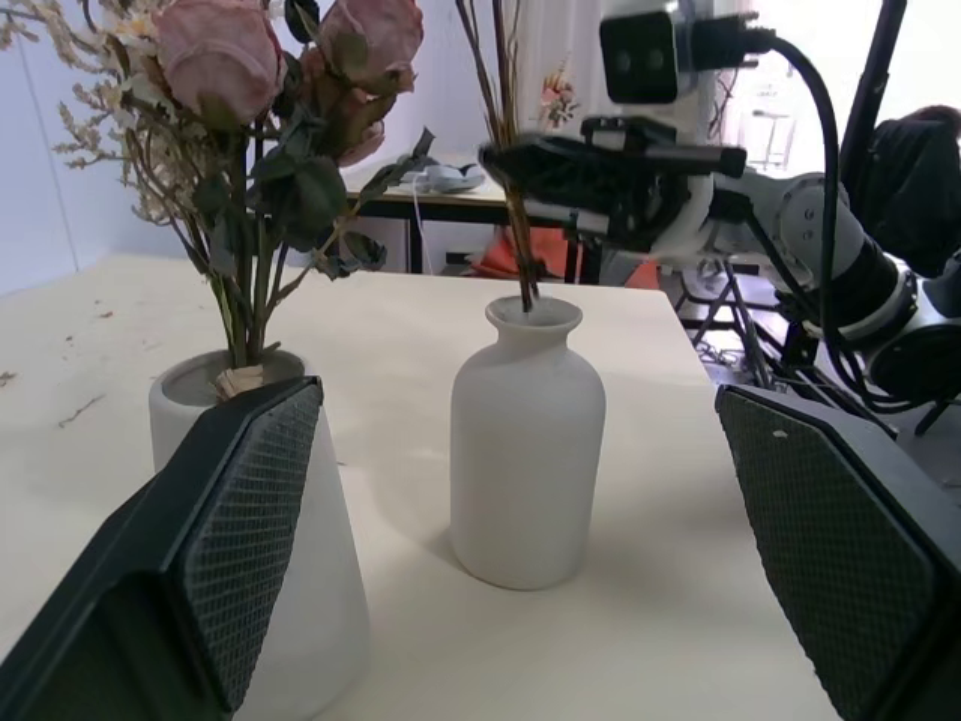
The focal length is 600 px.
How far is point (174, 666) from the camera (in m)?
0.06
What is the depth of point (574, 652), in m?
0.25
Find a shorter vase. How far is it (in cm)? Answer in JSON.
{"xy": [529, 404], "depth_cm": 25.1}
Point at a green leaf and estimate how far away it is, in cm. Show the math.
Pixel: (365, 248)
Endpoints: (347, 231), (381, 265)
Size in pixels = sqrt((381 - 347)^2 + (265 - 231)^2) = 48 px
True size ≈ 1.6 cm
Depth = focal length * true size / size in pixels = 600 * 1.6 / 48 = 20.0 cm
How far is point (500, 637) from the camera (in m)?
0.26
